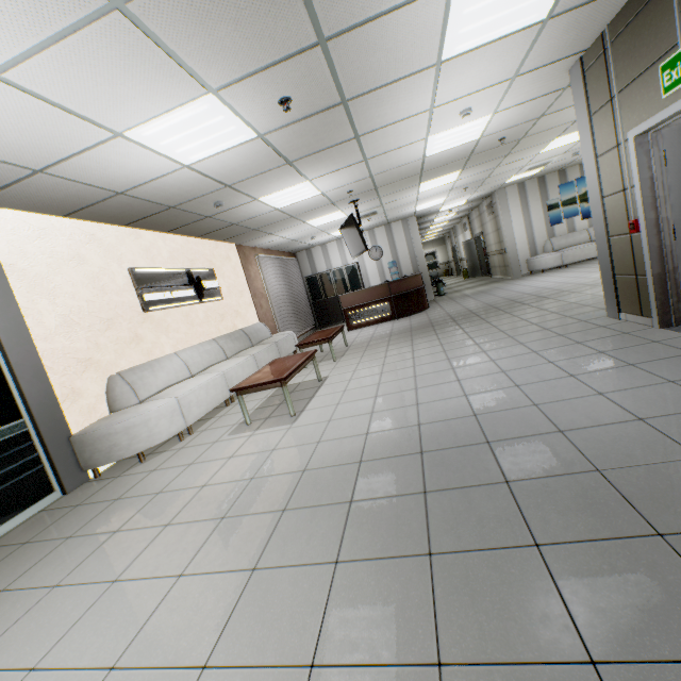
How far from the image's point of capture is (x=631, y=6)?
3.22 m

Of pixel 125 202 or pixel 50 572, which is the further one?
pixel 125 202

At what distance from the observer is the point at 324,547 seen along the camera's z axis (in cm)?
197

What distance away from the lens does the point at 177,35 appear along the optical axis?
226 centimetres

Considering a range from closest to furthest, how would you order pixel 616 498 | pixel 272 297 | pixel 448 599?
1. pixel 448 599
2. pixel 616 498
3. pixel 272 297

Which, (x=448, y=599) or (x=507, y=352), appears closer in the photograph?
(x=448, y=599)

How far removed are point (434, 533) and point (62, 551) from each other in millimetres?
2907

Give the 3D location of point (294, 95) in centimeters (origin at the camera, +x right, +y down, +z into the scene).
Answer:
(-45, -236, 328)

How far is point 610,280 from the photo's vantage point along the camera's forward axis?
4.56 m

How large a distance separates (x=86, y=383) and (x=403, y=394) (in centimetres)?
403

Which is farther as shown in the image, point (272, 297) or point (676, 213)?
point (272, 297)

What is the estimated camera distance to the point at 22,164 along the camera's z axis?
318 centimetres

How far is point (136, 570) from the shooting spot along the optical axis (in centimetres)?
222

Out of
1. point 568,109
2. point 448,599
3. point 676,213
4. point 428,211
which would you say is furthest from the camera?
point 428,211

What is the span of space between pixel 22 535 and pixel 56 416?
1.25 meters

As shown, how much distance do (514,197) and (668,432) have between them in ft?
40.8

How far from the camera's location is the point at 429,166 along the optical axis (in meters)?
6.95

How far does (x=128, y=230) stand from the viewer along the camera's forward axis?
566 centimetres

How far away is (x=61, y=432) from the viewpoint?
12.9 feet

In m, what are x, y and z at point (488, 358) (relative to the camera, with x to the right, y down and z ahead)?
(1.97, 0.23, 4.51)

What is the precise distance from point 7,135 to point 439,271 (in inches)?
1189

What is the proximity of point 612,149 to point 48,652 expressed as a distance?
643cm

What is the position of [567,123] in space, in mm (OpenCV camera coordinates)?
(4454, -4245, 6676)
